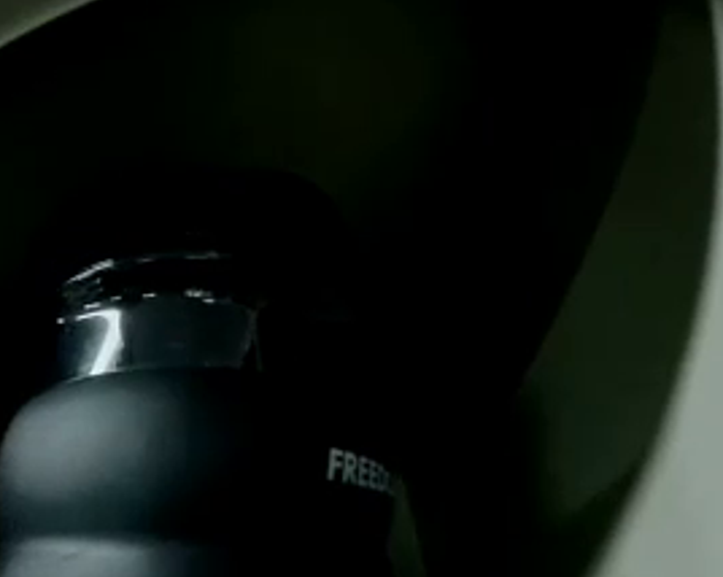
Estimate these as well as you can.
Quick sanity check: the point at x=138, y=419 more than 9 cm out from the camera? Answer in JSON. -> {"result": false}
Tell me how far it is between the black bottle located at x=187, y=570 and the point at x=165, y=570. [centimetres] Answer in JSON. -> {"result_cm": 0.4}
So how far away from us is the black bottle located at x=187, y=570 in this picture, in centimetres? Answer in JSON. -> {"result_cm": 5.1}
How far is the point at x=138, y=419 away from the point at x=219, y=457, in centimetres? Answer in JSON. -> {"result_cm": 1.6}
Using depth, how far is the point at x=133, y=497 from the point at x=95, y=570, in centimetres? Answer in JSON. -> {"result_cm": 1.6}
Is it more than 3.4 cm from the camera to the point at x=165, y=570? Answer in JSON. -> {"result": true}
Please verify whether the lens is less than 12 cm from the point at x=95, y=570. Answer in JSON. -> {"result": true}
